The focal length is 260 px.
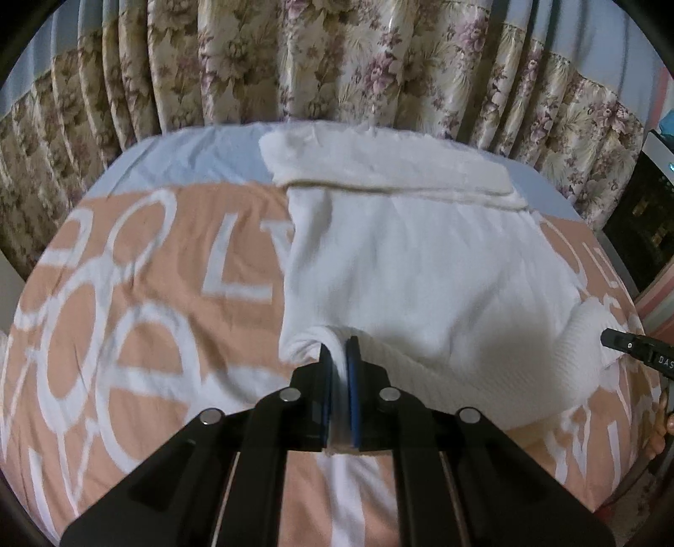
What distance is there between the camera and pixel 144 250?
21.8cm

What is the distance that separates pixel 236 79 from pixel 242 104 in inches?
3.45

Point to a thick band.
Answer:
(378, 169)

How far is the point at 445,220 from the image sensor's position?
28.2 cm

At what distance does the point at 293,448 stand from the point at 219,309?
5.90 inches

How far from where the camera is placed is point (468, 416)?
64 mm

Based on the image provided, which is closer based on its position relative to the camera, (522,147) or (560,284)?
(560,284)

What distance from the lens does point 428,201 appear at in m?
0.305

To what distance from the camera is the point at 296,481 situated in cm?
11.9

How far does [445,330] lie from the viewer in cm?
18.8

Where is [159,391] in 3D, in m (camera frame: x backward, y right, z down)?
(-0.139, -0.127, 0.083)

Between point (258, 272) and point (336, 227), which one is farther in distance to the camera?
point (336, 227)

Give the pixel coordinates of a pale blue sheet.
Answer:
(189, 151)

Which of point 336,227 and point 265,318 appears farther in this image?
point 336,227

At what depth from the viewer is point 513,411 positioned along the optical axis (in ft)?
0.481

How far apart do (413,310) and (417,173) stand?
8.65 inches

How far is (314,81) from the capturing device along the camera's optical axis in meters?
0.545

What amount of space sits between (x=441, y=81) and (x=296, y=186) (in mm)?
574

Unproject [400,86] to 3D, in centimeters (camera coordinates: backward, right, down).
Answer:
(-55.8, 17.5, -52.1)

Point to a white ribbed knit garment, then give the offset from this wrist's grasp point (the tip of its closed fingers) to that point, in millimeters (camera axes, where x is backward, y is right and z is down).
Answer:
(421, 260), offset (-106, 80, -49)
